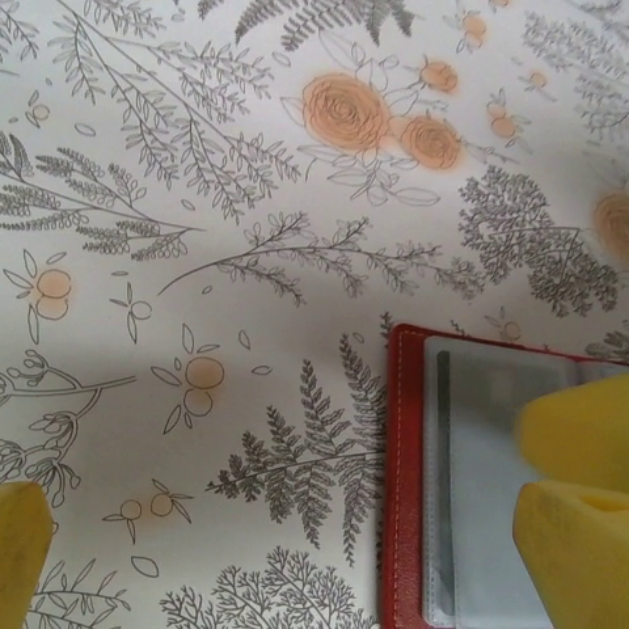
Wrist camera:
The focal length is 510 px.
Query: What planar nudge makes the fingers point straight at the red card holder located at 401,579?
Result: 3.3 centimeters to the right, 7.5 centimeters down
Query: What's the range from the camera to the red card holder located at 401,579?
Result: about 16.2 centimeters
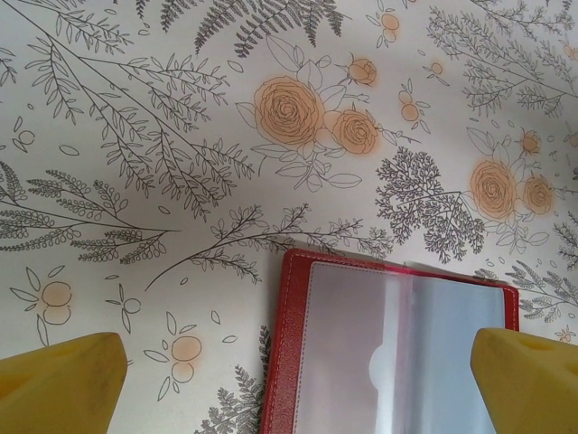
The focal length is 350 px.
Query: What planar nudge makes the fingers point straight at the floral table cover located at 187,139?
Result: 5.3 centimeters to the left, 3.1 centimeters up
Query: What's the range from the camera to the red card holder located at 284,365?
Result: about 16.1 centimeters
